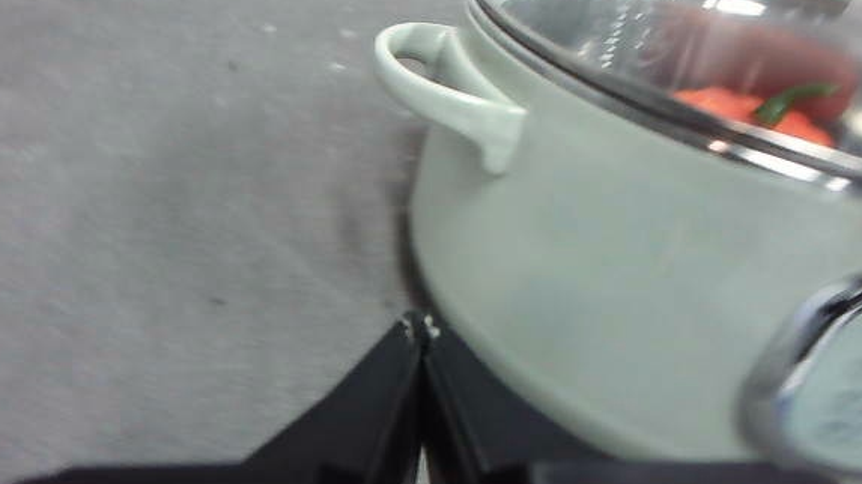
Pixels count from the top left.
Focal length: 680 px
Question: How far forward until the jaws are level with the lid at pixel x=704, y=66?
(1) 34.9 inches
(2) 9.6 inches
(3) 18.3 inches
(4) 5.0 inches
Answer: 2

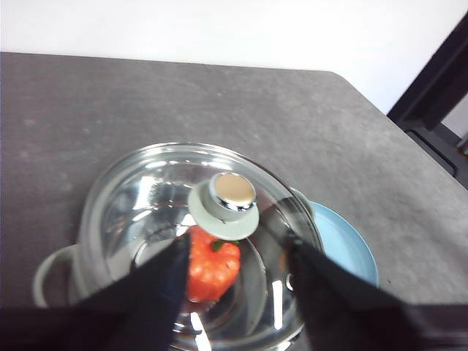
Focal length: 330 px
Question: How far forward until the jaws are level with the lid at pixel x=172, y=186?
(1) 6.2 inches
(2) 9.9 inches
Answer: 2

